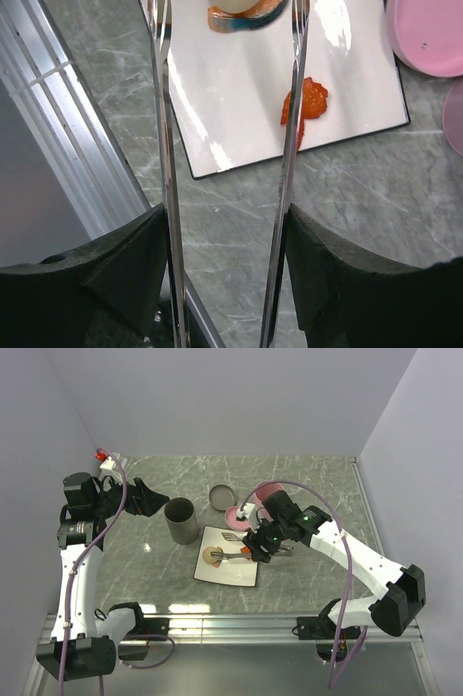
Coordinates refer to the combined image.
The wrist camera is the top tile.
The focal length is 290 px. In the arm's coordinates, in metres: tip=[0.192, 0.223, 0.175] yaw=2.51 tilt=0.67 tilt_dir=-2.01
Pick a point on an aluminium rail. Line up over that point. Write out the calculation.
Aluminium rail: pixel (73, 145)
Going straight down, the gripper lands at: (255, 159)
Gap right in the picture ≈ -0.219 m
Gap up in the picture ≈ 0.008 m
Picture right, in the arm's axes = (cos(yaw), sin(yaw)) = (cos(2.51), sin(2.51)) = (-0.807, 0.590)
Picture up, in the arm's axes = (-sin(yaw), cos(yaw)) = (-0.590, -0.807)
Move = gap right × picture right + gap up × picture up = -0.219 × (-0.807, 0.590) + 0.008 × (-0.590, -0.807) = (0.172, -0.136) m
Target = tip + move = (0.192, 0.223) + (0.172, -0.136) = (0.364, 0.087) m
Distance to move = √(0.172² + (-0.136)²) = 0.219 m
Lined up before moving (within 0.02 m)? 0.219 ≥ 0.02, so no
